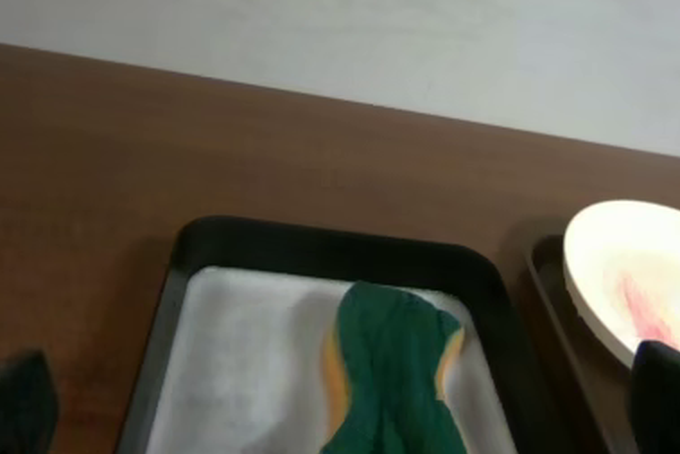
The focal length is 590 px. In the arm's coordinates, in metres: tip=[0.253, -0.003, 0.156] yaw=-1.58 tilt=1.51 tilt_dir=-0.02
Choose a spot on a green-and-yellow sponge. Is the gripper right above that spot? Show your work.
Green-and-yellow sponge: pixel (393, 449)
Where the gripper would land: below the image
Gap right in the image ≈ 0.048 m
Gap up in the image ≈ 0.088 m
Image right, in the arm's axes = (cos(yaw), sin(yaw)) = (cos(-1.58), sin(-1.58)) = (-0.009, -1.000)
Image up, in the arm's axes = (-sin(yaw), cos(yaw)) = (1.000, -0.009)
Move = gap right × image right + gap up × image up = 0.048 × (-0.009, -1.000) + 0.088 × (1.000, -0.009) = (0.088, -0.049) m
New position = tip + move = (0.253, -0.003) + (0.088, -0.049) = (0.341, -0.052) m
Distance to move = √(0.088² + (-0.049)²) = 0.101 m
Lined up (within 0.02 m)? 0.101 ≥ 0.02, so no
